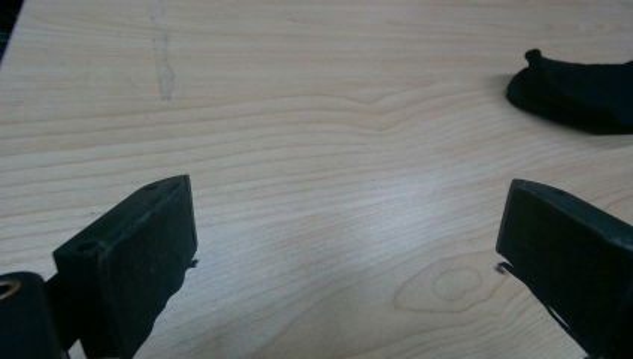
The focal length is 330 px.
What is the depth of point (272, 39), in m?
0.241
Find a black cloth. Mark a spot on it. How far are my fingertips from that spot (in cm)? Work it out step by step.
Where the fingertips would meet: pixel (344, 201), depth ≈ 11.4 cm
Black cloth: pixel (578, 93), depth ≈ 22.3 cm
Ahead = object depth - fingertip depth = 22.3 - 11.4 = 10.9 cm
Right of the fingertips ≈ 17.2 cm
Down from the fingertips ≈ -6.7 cm
Distance = sqrt(ahead^2 + right^2 + down^2) = sqrt(10.9^2 + 17.2^2 + (-6.7)^2) = 21.4 cm
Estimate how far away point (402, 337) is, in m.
0.120
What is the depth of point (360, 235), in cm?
14.7
